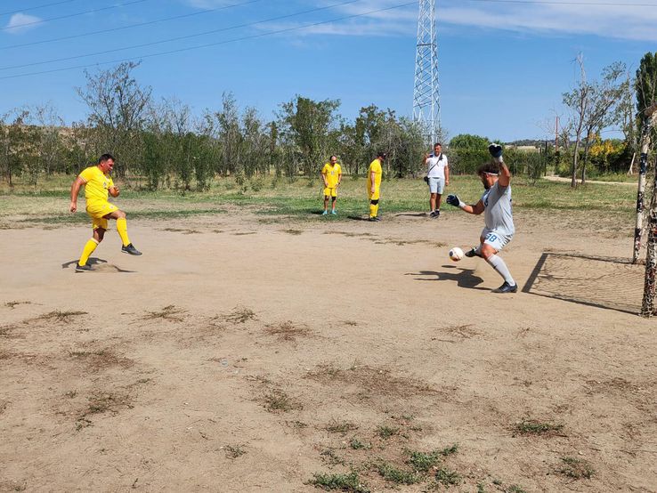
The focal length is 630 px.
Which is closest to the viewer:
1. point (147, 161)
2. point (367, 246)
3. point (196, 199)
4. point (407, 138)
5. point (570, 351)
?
point (570, 351)

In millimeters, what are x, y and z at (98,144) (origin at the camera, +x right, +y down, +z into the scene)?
(-13470, -5967, 36719)

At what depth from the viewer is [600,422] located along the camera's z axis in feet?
13.6

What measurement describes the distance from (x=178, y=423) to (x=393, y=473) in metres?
1.50

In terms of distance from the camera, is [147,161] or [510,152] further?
[510,152]

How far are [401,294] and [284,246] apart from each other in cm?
502

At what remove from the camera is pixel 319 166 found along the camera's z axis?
40.8 m

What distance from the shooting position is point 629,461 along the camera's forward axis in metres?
3.63

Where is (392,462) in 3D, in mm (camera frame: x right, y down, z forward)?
(364, 1235, 3590)

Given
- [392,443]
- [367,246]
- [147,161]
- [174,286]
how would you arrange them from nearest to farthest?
[392,443] → [174,286] → [367,246] → [147,161]

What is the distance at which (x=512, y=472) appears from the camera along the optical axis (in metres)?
3.51

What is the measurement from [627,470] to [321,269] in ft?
22.1

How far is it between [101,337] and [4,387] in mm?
1394

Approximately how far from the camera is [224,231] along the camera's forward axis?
15250 millimetres

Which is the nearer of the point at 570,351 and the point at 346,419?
the point at 346,419

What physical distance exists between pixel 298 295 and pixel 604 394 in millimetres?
4116

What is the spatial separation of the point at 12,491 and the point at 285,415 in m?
1.67

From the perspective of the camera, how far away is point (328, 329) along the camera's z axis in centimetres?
635

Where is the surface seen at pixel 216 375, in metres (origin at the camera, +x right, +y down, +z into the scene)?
(-0.89, 1.03, 5.00)

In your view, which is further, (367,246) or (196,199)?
(196,199)

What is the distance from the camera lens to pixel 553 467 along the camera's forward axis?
11.6 ft

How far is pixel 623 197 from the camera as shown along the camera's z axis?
85.8ft

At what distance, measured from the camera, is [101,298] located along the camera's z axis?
308 inches
